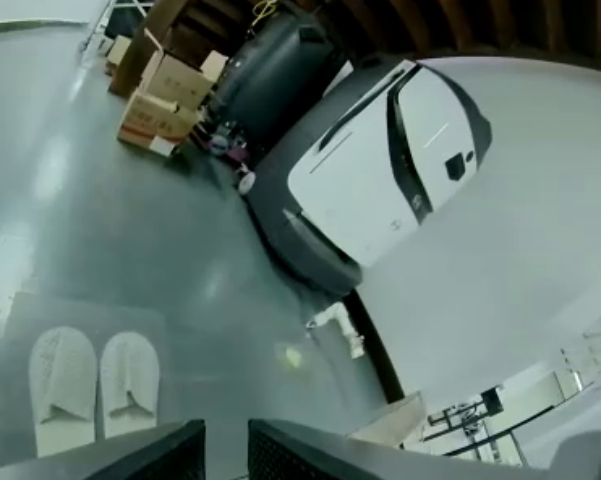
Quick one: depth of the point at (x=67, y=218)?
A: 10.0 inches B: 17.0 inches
B: 17.0 inches
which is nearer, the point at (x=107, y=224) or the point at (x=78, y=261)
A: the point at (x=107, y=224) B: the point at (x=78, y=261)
B: the point at (x=78, y=261)
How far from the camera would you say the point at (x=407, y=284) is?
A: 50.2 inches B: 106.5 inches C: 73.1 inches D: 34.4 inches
A: 50.2 inches
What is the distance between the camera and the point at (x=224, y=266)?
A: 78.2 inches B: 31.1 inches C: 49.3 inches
B: 31.1 inches
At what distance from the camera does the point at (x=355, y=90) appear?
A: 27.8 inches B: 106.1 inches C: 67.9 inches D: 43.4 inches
D: 43.4 inches
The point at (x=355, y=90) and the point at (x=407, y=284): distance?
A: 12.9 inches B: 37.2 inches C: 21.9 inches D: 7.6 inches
B: 37.2 inches
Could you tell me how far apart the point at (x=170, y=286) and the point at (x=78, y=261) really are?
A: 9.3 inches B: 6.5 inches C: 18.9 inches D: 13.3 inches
A: 9.3 inches
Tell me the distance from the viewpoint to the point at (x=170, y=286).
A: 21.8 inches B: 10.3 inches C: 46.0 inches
A: 21.8 inches
